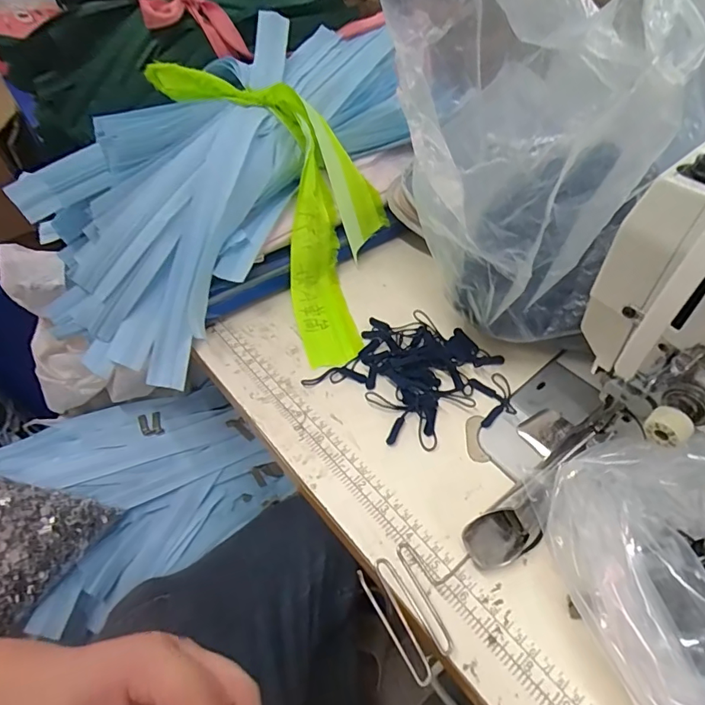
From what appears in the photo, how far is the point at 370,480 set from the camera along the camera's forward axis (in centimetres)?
35.9

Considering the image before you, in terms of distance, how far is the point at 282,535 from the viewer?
21.02 inches

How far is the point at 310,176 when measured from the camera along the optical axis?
478 mm

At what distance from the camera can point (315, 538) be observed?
532 millimetres

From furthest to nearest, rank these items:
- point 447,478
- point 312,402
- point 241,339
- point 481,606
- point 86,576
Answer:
point 86,576, point 241,339, point 312,402, point 447,478, point 481,606

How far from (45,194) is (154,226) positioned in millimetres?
99

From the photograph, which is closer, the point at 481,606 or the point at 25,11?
the point at 481,606

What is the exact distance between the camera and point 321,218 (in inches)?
18.82

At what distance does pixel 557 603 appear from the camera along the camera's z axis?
0.298 meters

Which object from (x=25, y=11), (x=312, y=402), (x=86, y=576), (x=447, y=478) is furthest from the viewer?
(x=25, y=11)

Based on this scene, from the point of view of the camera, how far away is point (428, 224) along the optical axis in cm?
35.8

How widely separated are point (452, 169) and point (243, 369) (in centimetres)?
25.3

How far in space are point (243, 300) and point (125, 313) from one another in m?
0.105

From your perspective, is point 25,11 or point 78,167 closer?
point 78,167

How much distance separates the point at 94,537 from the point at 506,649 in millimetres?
460

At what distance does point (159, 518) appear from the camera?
583 mm

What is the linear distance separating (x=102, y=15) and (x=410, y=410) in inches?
20.56

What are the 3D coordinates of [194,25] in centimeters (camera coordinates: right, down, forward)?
(-16.5, -34.4, 50.2)

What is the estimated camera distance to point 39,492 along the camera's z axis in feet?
1.704

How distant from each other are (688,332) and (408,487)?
0.691ft

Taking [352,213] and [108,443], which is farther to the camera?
[108,443]

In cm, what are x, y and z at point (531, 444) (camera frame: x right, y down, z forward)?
(14.5, 7.4, 37.0)

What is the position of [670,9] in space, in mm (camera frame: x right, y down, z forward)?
(149, -160, 213)
